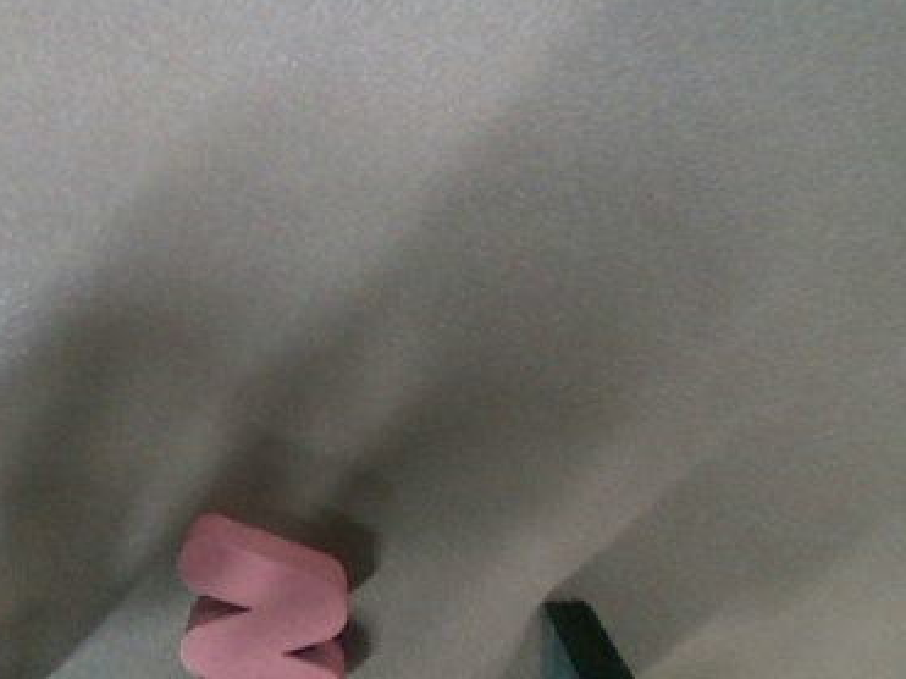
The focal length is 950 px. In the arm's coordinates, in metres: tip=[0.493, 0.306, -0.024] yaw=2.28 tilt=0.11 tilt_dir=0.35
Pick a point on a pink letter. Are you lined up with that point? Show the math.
Pink letter: at (264, 641)
Going straight down, the gripper lands at: (267, 616)
Gap right in the picture ≈ 0.002 m
Gap up in the picture ≈ 0.013 m, after correcting for the viewing angle (in raw pixels, the point is below the landing spot)
Picture right, in the arm's axes = (cos(yaw), sin(yaw)) = (cos(2.28), sin(2.28)) = (-0.651, 0.759)
Picture up, in the arm's axes = (-sin(yaw), cos(yaw)) = (-0.759, -0.651)
Move = gap right · picture right + gap up · picture up = 0.002 · (-0.651, 0.759) + 0.013 · (-0.759, -0.651) = (-0.011, -0.007) m
Target = tip + move = (0.493, 0.306) + (-0.011, -0.007) = (0.482, 0.299) m
Distance to move = √((-0.011)² + (-0.007)²) = 0.013 m
Lined up (within 0.02 m)? 0.013 < 0.02, so yes
